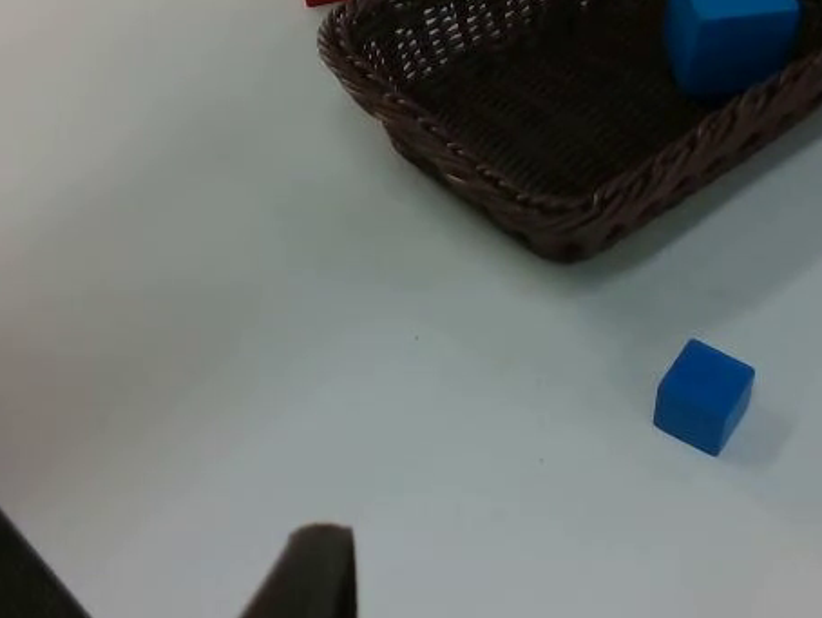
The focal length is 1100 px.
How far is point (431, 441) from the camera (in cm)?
46.1
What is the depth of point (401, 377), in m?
0.48
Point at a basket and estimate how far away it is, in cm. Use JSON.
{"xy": [506, 57], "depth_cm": 60.4}
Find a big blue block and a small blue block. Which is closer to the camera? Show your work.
Big blue block: at (732, 11), depth ≈ 53.0 cm
Small blue block: at (703, 392), depth ≈ 42.9 cm
Compare the depths: 42.9 < 53.0
Closer: small blue block
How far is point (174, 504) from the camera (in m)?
0.45
